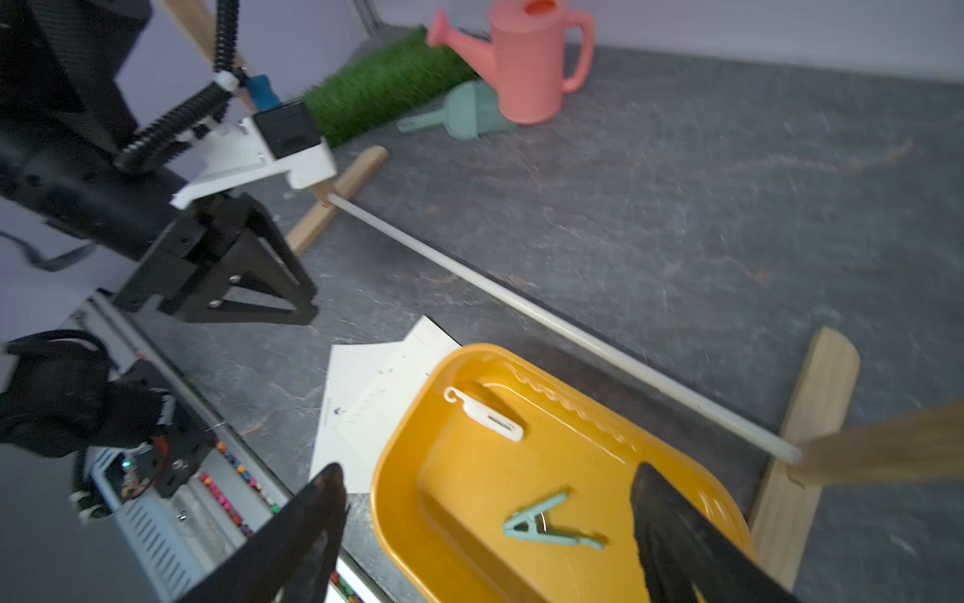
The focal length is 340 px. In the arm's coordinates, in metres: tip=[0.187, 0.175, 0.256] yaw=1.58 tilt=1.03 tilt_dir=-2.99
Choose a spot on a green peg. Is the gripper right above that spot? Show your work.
Green peg: at (530, 533)
Going straight down, the gripper lands at: (546, 507)
Offset right in the image ~ -0.014 m
Offset up in the image ~ -0.017 m
Image right, in the arm's axes = (cos(yaw), sin(yaw)) = (cos(1.58), sin(1.58)) = (-0.009, 1.000)
Image up, in the arm's axes = (-sin(yaw), cos(yaw)) = (-1.000, -0.009)
Move = offset right * image right + offset up * image up = -0.014 * (-0.009, 1.000) + (-0.017) * (-1.000, -0.009) = (0.017, -0.014) m
New position = tip + move = (0.187, 0.175) + (0.017, -0.014) = (0.204, 0.161) m
Length of the move = sqrt(0.017**2 + (-0.014)**2) = 0.022 m
Lined up (within 0.02 m)? 0.022 >= 0.02, so no
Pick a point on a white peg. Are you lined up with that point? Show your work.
White peg: at (485, 415)
Going straight down, the gripper lands at: (546, 507)
Offset right in the image ~ -0.048 m
Offset up in the image ~ 0.065 m
Image right, in the arm's axes = (cos(yaw), sin(yaw)) = (cos(1.58), sin(1.58)) = (-0.009, 1.000)
Image up, in the arm's axes = (-sin(yaw), cos(yaw)) = (-1.000, -0.009)
Move = offset right * image right + offset up * image up = -0.048 * (-0.009, 1.000) + 0.065 * (-1.000, -0.009) = (-0.065, -0.049) m
New position = tip + move = (0.187, 0.175) + (-0.065, -0.049) = (0.122, 0.126) m
Length of the move = sqrt((-0.065)**2 + (-0.049)**2) = 0.081 m
Lined up (within 0.02 m)? 0.081 >= 0.02, so no
